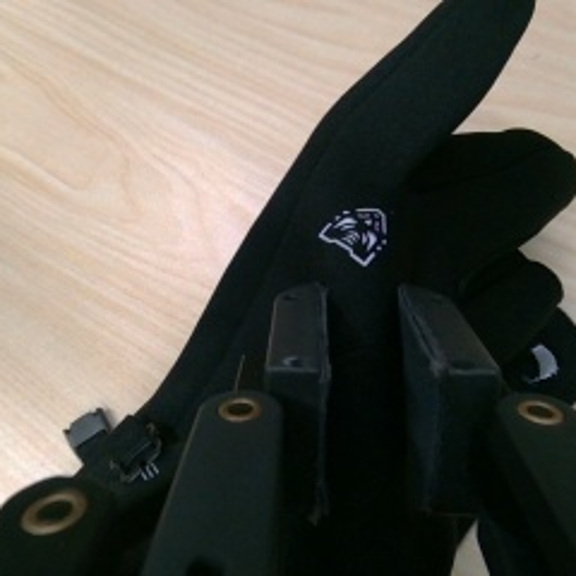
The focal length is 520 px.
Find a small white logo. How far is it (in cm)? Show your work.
Pixel: (354, 231)
Edge pixels: (336, 216), (383, 246)
Apparent size = sqrt((383 - 336)^2 + (246 - 216)^2) = 56 px
Actual size ≈ 1.0 cm
Distance = focal length * actual size / apparent size = 520 * 1.0 / 56 = 9.3 cm
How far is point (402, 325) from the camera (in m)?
0.090
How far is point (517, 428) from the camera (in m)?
0.066
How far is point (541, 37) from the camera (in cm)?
22.8
